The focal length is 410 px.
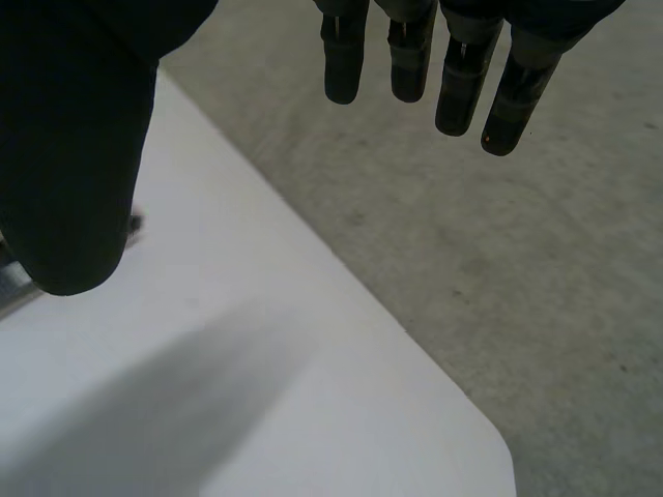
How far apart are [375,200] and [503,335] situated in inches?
11.53

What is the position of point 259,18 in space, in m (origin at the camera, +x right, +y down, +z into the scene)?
(-0.113, -0.377, 0.672)

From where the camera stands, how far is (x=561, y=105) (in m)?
0.548

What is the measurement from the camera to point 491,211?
0.606 m

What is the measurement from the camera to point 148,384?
0.300 meters

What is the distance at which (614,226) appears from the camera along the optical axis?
0.555 metres

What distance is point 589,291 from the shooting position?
581mm

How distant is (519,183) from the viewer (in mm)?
585

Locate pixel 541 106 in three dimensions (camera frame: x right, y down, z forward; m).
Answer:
(0.293, -0.191, 0.556)

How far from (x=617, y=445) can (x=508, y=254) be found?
13.02 inches

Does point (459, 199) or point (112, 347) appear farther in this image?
point (459, 199)

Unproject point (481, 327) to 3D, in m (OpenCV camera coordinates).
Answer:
(0.242, 0.131, 0.643)

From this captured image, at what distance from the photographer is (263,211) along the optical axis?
0.642 metres

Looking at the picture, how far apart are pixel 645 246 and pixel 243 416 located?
0.559 m

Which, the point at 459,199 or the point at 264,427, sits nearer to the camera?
the point at 264,427

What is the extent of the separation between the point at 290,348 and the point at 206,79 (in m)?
0.529

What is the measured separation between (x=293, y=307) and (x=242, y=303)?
0.260 feet

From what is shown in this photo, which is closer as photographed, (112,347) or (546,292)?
(112,347)

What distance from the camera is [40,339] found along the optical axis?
0.907 ft

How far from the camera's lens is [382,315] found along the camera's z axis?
2.177ft

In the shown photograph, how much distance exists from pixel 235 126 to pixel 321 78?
0.179 metres
